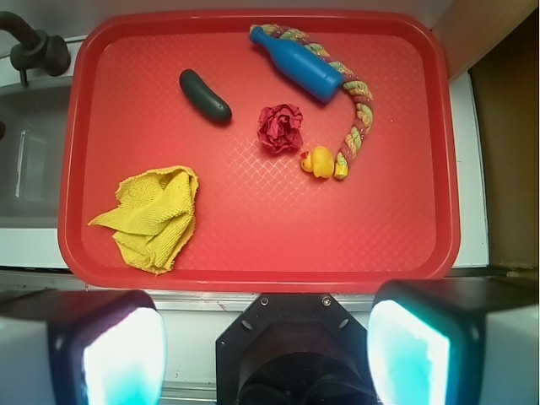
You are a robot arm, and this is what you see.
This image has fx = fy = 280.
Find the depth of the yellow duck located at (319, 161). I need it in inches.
Estimated at 10.7in.
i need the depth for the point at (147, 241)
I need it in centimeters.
28.0cm or so.
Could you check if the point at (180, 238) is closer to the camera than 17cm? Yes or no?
No.
